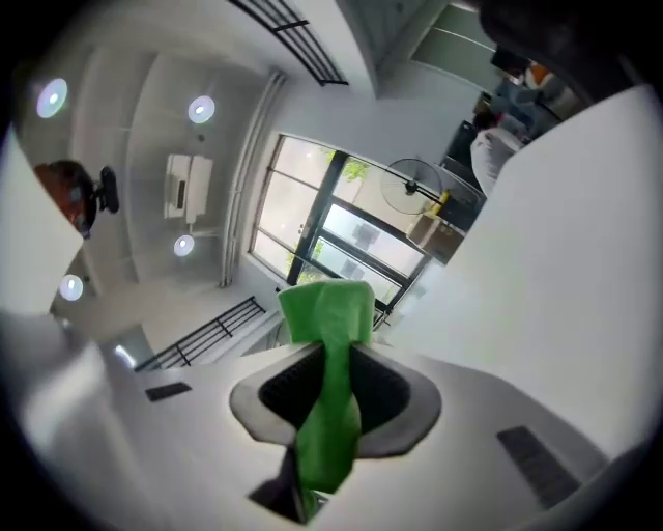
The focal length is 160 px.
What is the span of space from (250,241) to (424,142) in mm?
4974

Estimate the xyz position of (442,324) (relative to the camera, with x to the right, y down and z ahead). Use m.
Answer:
(0.277, 0.160, 0.351)

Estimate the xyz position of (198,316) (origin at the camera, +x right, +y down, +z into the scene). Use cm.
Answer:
(-376.8, 144.4, 326.9)

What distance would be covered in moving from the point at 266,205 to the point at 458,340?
4.63 metres

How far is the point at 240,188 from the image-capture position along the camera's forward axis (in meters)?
3.44

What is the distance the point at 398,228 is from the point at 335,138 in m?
2.17

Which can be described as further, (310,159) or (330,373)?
(310,159)

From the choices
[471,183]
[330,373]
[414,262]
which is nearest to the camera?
[330,373]

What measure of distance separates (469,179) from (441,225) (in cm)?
76.0

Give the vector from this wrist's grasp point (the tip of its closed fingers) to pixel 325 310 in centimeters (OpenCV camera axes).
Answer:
(-0.2, -1.9, 0.3)

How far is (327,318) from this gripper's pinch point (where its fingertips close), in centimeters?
1.4

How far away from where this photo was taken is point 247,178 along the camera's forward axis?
138.96 inches

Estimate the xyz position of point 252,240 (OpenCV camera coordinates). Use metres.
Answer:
(-2.650, -0.725, 4.456)

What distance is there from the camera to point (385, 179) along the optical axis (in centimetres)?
262.1

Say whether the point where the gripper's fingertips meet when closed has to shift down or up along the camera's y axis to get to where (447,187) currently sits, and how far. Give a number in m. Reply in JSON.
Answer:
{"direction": "up", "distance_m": 1.261}

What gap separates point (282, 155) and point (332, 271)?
3.19 m

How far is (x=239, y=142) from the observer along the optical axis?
10.006ft

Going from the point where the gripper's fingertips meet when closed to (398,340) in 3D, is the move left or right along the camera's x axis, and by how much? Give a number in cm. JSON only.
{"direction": "right", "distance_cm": 24.1}

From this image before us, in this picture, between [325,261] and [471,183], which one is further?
[325,261]

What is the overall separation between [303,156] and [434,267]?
3.64 metres

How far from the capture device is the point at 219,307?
3824 mm

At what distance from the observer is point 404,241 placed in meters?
2.89

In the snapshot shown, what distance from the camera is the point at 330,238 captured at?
137.23 inches

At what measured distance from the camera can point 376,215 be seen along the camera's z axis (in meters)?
2.99

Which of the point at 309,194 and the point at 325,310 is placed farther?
the point at 309,194

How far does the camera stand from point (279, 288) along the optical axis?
4.14m

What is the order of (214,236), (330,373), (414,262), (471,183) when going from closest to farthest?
(330,373)
(471,183)
(414,262)
(214,236)
